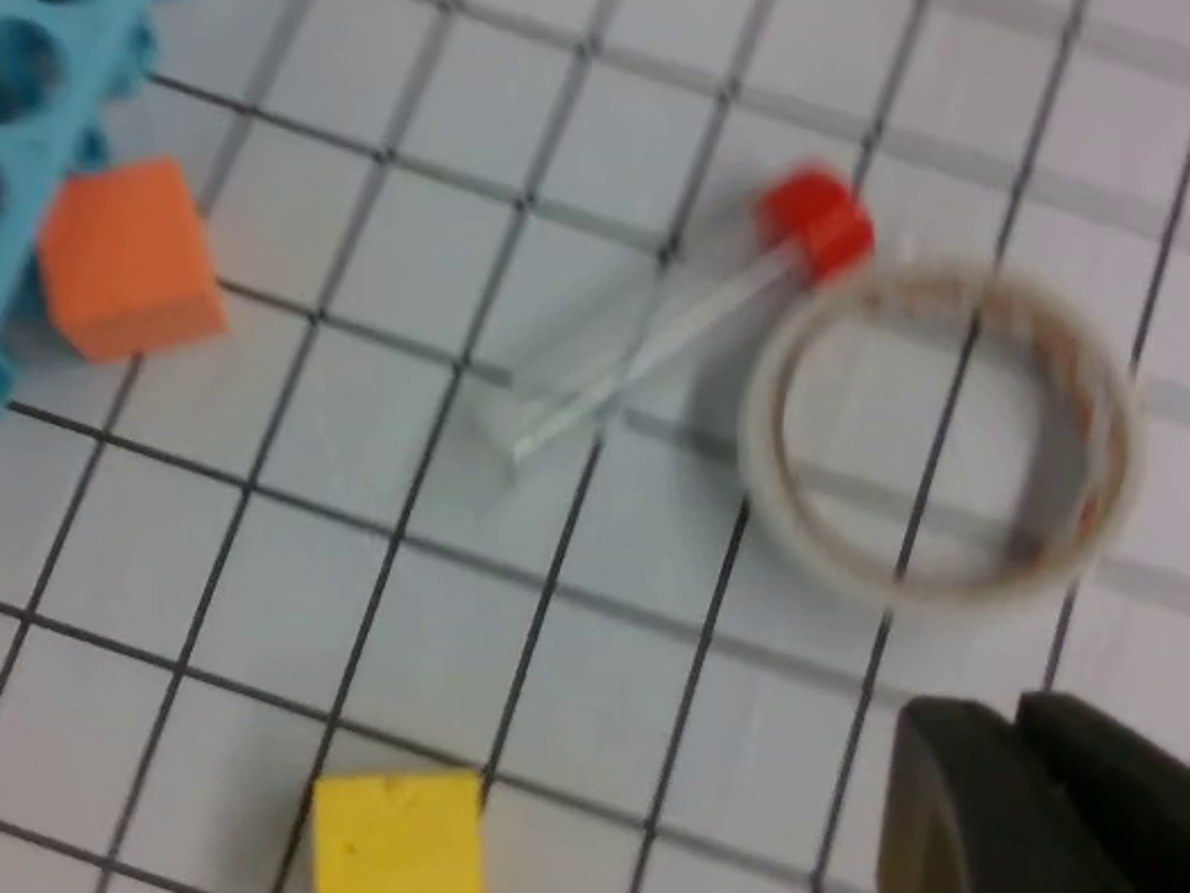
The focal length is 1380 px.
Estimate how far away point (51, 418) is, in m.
0.354
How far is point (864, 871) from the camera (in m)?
0.321
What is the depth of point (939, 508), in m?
0.339
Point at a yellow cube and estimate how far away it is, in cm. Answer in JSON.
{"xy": [397, 835], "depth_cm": 29.4}
